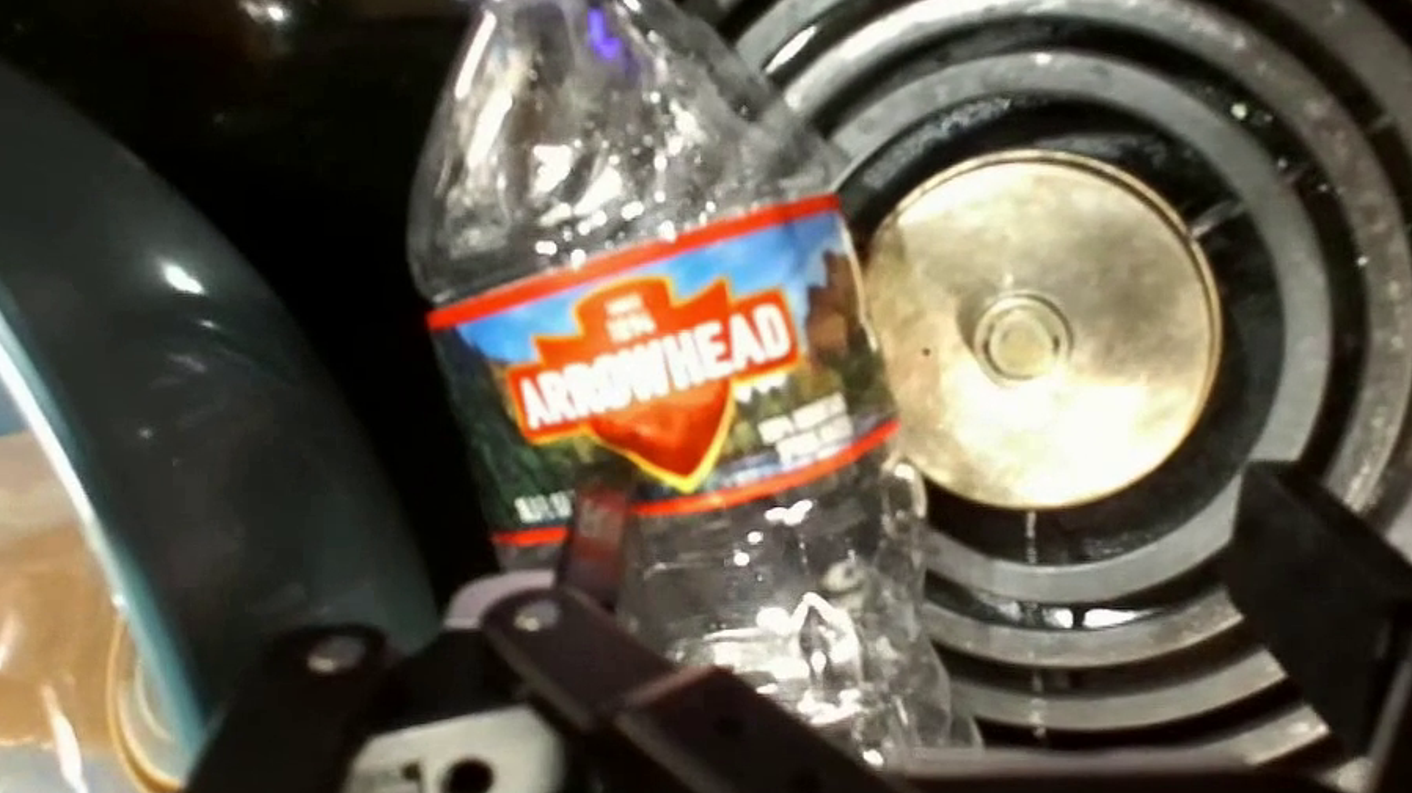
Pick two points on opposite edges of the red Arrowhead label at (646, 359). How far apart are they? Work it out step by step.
Actual size ~ 2.7 cm
Edges: (577, 304), (729, 425)
Size in pixels = sqrt((729 - 577)**2 + (425 - 304)**2) = 194 px
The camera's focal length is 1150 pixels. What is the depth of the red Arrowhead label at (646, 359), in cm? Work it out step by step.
Distance = focal length * actual size / size in pixels = 1150 * 2.7 / 194 = 16.0 cm
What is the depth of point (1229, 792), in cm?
9.5
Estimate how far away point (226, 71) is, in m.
0.253
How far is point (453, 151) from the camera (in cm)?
16.8
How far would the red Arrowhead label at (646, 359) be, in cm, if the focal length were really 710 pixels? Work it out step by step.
Distance = focal length * actual size / size in pixels = 710 * 2.7 / 194 = 9.9 cm
